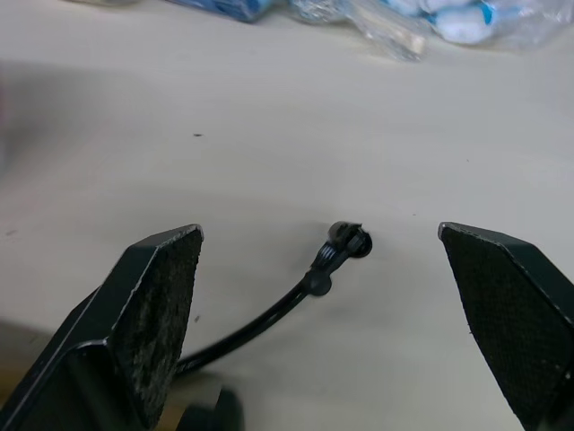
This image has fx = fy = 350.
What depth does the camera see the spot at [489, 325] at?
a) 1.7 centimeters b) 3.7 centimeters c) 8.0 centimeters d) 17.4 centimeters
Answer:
c
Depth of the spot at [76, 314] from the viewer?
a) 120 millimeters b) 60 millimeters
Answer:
b
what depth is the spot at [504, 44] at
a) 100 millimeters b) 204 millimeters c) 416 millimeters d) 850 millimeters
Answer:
c
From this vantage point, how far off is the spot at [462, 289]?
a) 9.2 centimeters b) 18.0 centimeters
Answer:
a
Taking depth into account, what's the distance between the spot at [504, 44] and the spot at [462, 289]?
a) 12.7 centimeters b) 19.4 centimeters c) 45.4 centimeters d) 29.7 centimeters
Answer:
c
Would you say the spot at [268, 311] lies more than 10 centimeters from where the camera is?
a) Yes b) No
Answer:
a
